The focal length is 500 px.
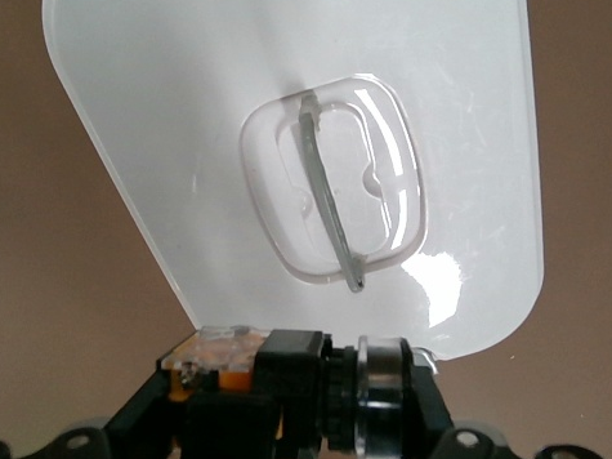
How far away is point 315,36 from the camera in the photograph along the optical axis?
24.4cm

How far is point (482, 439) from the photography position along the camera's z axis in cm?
11.2

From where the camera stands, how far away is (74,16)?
0.235 m

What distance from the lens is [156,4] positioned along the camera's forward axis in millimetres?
233

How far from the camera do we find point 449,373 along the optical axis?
59.6 cm

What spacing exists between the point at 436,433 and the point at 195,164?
0.202 m

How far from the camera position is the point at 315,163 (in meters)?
0.267

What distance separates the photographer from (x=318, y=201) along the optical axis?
0.286m

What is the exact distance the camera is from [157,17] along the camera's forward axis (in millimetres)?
236

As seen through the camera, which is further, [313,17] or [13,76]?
[13,76]

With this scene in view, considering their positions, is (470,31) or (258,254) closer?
(470,31)

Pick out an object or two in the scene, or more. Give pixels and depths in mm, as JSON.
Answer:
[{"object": "switch", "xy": [309, 378], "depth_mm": 132}]

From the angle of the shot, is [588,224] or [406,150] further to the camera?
[588,224]

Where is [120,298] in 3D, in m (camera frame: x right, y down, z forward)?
(-0.183, 0.068, 0.501)

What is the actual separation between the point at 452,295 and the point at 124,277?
31.4 cm

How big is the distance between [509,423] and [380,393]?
0.612 metres

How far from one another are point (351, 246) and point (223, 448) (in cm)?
20.1

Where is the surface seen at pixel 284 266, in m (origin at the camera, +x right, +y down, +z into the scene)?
(-0.014, 0.023, 0.317)
